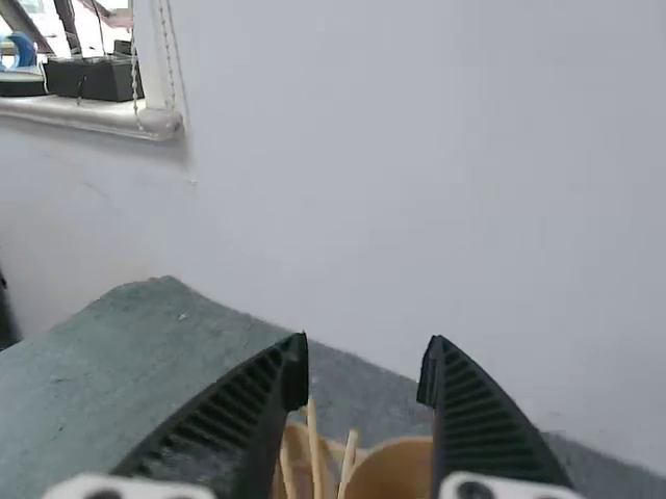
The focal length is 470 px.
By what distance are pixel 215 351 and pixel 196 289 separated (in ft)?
0.432

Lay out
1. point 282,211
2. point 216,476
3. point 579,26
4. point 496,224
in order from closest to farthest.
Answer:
1. point 216,476
2. point 579,26
3. point 496,224
4. point 282,211

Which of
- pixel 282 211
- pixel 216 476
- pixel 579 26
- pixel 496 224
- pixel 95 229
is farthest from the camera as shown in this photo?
pixel 95 229

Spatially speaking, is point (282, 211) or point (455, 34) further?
point (282, 211)

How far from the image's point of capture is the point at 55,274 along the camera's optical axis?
0.877m

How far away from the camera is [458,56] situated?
0.356m

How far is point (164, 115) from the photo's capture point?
530 millimetres

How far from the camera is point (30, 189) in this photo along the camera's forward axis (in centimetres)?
79.4

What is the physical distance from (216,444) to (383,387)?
1.456ft

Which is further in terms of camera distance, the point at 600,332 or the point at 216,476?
the point at 600,332

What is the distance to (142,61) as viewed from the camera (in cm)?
52.7

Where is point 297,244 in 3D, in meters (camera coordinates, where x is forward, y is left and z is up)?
(0.525, 0.034, 0.000)

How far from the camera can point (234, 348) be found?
57.1 centimetres

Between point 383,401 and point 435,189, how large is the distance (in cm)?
22.7

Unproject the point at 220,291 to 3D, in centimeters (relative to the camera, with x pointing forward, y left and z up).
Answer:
(64.2, 14.6, -6.3)

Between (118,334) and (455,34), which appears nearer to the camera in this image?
(455,34)

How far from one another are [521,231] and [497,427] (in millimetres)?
326

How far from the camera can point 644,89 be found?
0.305 m

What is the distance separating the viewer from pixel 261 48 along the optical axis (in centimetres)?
44.3

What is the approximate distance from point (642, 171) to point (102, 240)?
0.701m

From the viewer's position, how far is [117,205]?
677 mm

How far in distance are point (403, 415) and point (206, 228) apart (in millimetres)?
323

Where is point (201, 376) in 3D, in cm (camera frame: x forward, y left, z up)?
(53.5, 14.3, -14.9)
